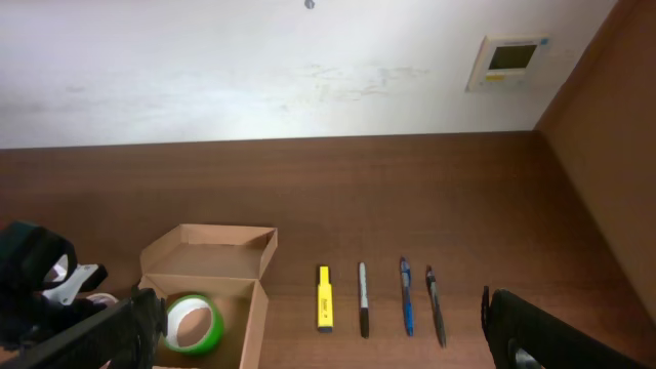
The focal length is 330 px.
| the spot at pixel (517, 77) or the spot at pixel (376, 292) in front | The spot at pixel (376, 292). |
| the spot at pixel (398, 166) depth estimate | 79.1 cm. |
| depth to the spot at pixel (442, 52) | 68.0 cm. |
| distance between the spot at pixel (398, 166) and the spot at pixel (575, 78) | 42.4 cm. |
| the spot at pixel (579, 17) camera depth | 63.0 cm. |
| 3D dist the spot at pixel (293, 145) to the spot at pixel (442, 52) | 39.8 cm. |
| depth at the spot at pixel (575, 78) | 71.9 cm. |
